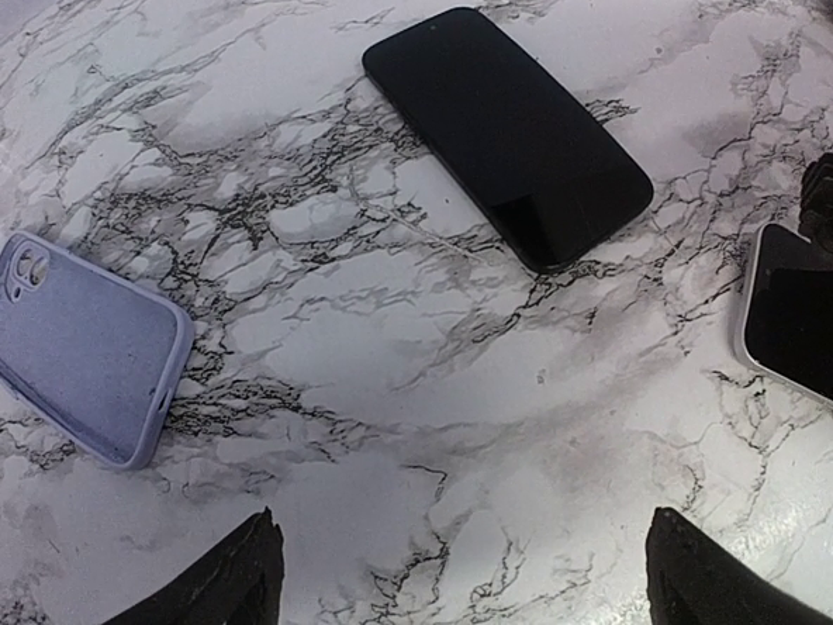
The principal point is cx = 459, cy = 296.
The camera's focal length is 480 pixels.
### Give me the position of the black phone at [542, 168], taking the gripper's closed fingertip point as the reference, in mm along the camera axes (x right, y down, z forward).
(35, -108, 103)

